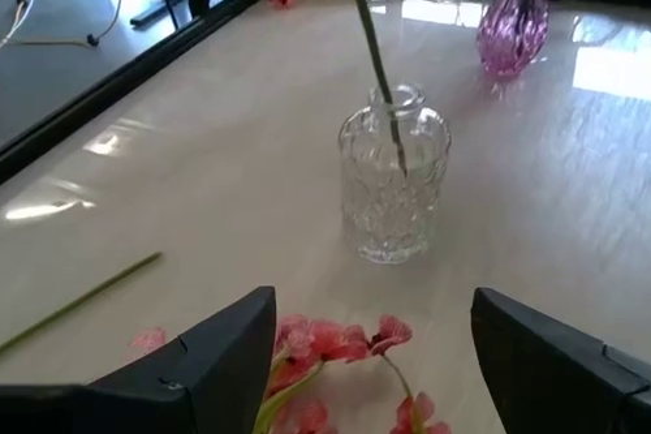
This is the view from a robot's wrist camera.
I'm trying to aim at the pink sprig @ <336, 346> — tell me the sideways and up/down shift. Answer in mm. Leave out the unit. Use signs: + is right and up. -6, -69
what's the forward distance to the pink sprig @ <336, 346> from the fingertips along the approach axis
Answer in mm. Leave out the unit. 86
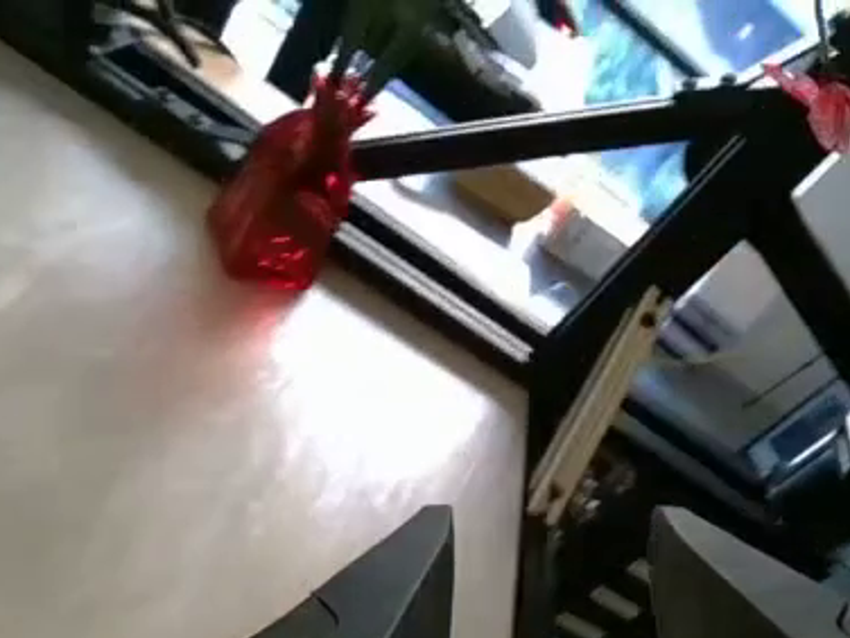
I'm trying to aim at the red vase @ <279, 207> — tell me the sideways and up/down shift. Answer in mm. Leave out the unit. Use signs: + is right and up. -104, +28
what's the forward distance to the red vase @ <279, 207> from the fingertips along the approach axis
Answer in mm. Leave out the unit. 286
